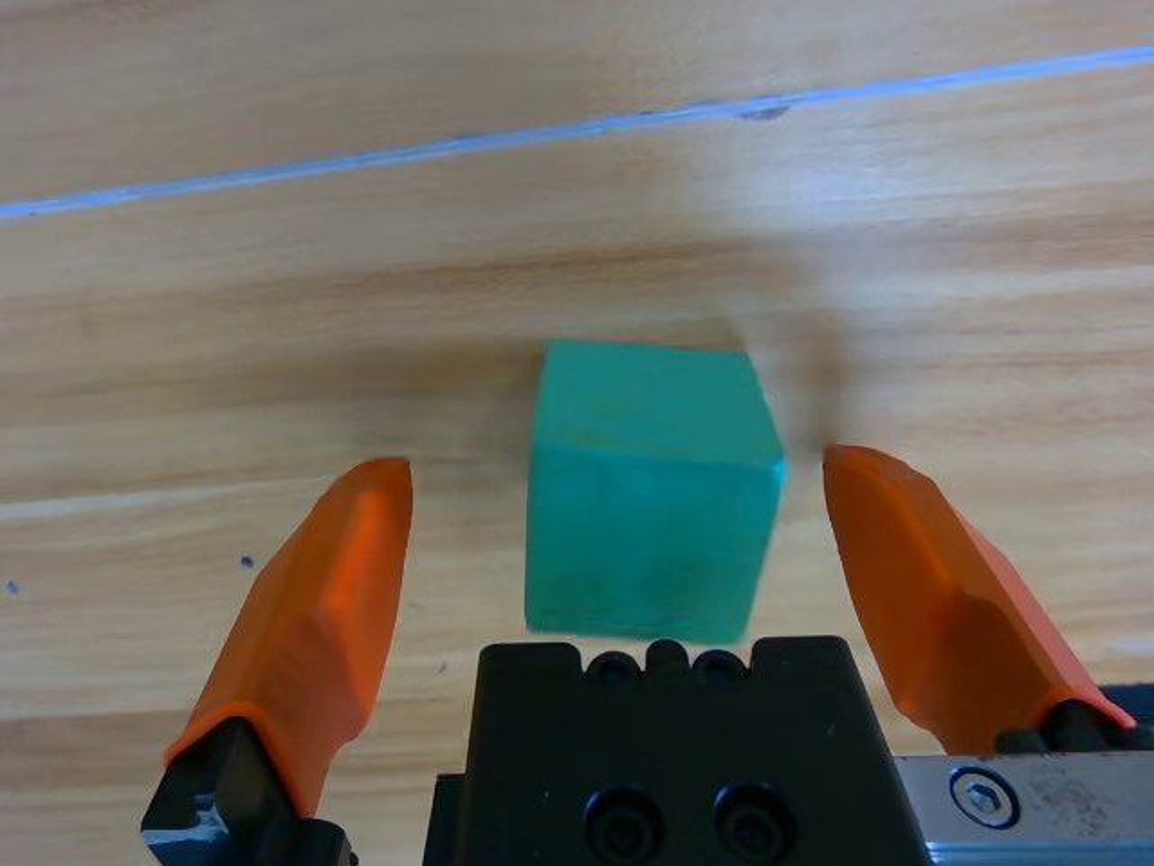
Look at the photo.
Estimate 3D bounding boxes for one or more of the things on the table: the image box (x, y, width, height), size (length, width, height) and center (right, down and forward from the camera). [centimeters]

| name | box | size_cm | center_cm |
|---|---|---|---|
| green cube | [527, 341, 257, 303] | [3.8, 3.8, 4.1] | [1.2, 0.8, 13.3] |

